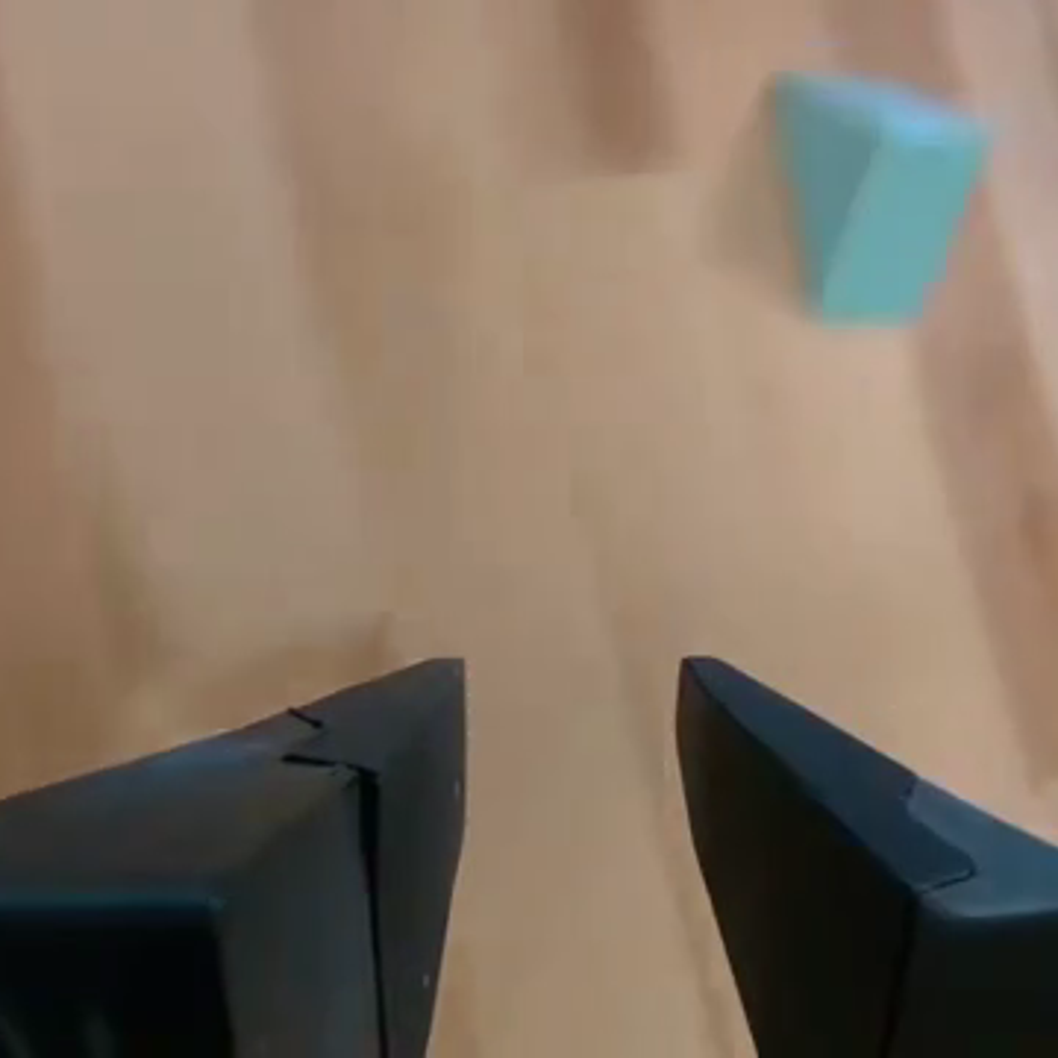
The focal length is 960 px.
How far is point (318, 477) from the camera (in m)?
0.167
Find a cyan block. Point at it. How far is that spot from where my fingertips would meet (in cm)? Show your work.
Where the fingertips would meet: at (574, 705), depth ≈ 11.0 cm
Cyan block: at (874, 195), depth ≈ 19.9 cm
Forward = object depth − fingertip depth = 19.9 − 11.0 = 8.9 cm
Right of the fingertips ≈ 7.2 cm
Down from the fingertips ≈ -9.1 cm
Distance = √(forward² + right² + down²) = √(8.9² + 7.2² + (-9.1)²) = 14.6 cm
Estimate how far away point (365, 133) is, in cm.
17.9
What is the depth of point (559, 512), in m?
0.182
